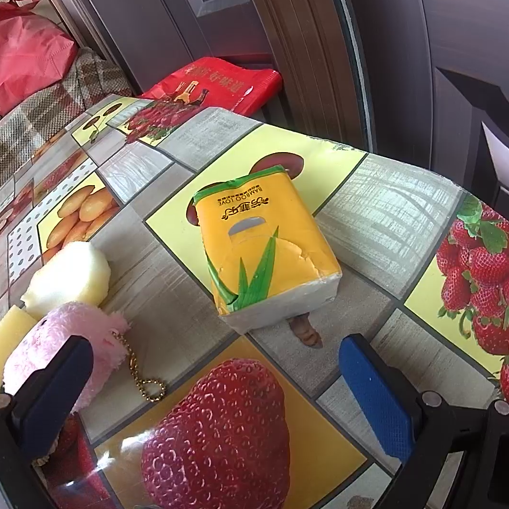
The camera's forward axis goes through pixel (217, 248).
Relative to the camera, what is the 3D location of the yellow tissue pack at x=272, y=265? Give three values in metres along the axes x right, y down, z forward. (0.022, 0.005, 0.111)
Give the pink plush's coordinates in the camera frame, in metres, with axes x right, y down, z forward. (-0.067, 0.032, 0.123)
